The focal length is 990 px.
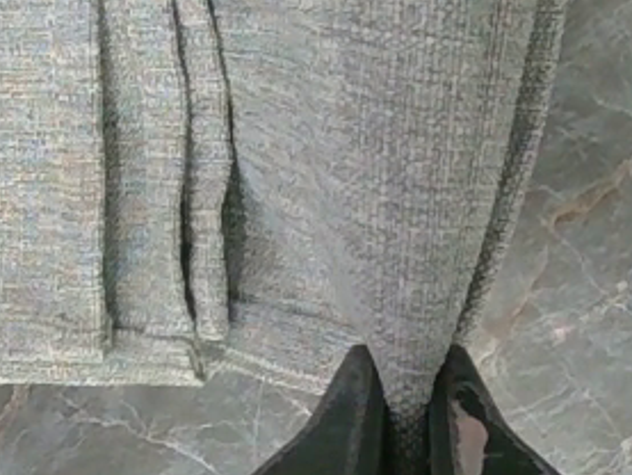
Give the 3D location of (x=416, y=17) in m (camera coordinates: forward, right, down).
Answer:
(0.114, 0.012, -0.025)

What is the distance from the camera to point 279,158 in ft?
0.56

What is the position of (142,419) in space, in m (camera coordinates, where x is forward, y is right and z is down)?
(0.218, -0.037, 0.039)

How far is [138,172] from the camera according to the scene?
0.628 feet

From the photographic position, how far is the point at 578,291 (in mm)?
187

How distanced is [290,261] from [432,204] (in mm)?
81

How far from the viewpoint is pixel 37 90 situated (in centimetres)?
18.6

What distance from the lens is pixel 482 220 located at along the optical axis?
122 mm

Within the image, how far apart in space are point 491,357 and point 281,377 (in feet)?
0.14

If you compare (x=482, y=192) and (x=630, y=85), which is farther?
(x=630, y=85)

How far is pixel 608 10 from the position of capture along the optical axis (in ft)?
0.55

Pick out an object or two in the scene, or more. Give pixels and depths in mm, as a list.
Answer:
- light grey napkin (126, 39): 182 mm

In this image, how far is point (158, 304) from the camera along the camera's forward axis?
0.661 feet

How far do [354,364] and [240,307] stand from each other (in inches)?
2.83

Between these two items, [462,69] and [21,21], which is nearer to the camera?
[462,69]

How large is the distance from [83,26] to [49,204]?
1.38 inches

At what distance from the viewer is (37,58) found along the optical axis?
184 mm
